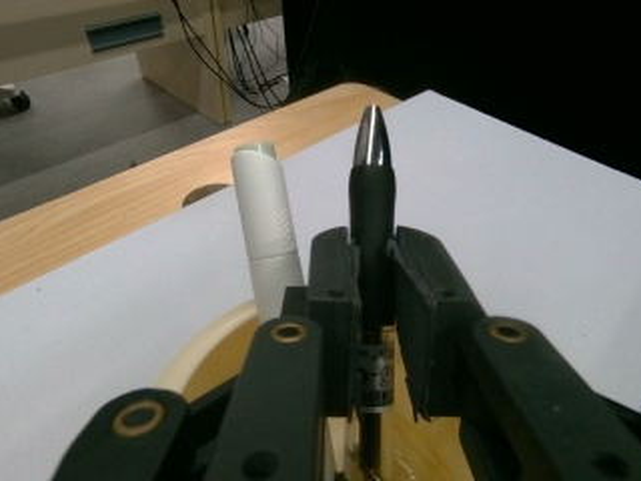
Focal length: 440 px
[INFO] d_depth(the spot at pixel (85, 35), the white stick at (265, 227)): 109.2 cm
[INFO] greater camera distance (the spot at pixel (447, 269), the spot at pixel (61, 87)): The spot at pixel (61, 87)
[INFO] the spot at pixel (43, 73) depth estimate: 116.6 cm
